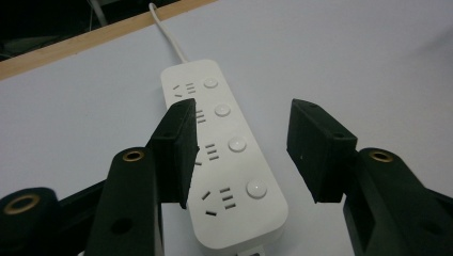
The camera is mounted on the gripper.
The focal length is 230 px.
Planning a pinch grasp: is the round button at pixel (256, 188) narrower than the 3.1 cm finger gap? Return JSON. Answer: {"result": true}
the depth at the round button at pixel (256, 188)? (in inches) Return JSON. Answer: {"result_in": 6.7}
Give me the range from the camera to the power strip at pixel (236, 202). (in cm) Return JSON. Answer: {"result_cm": 16.7}
